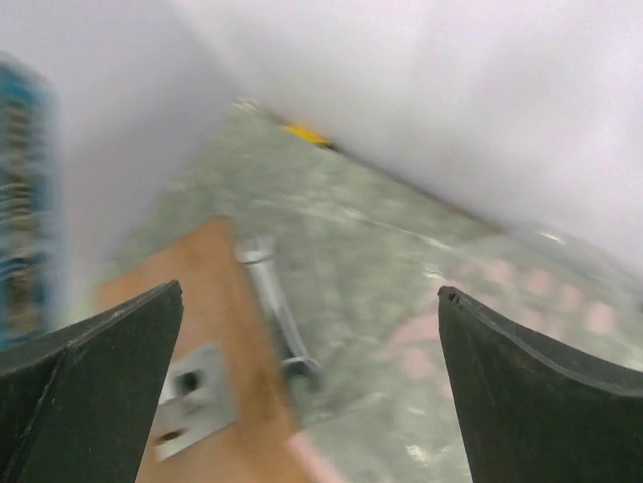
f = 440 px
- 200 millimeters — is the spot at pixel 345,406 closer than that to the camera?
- no
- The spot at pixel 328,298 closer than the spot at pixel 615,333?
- no
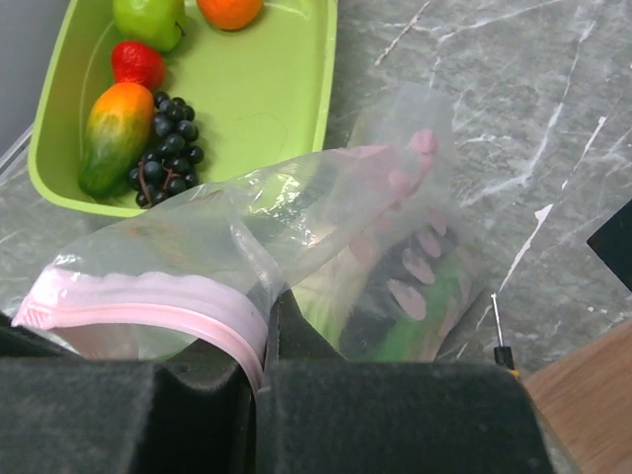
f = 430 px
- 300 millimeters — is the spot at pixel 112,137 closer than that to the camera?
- no
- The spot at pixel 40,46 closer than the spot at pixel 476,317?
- no
